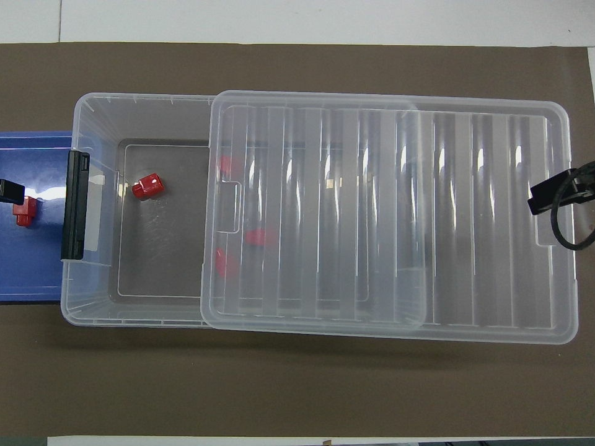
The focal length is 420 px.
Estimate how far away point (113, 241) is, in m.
0.85
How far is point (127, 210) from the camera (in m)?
0.86
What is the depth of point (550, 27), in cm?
91.5
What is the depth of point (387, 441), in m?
0.81
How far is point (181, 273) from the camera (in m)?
0.84
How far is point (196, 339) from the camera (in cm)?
83.7
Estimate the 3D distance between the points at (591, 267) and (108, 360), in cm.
97.4
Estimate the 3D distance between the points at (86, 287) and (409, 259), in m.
0.59
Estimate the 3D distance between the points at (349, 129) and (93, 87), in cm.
53.9
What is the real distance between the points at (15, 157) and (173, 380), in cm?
55.2
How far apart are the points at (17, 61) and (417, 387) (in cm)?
104.5
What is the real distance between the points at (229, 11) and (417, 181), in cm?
54.4
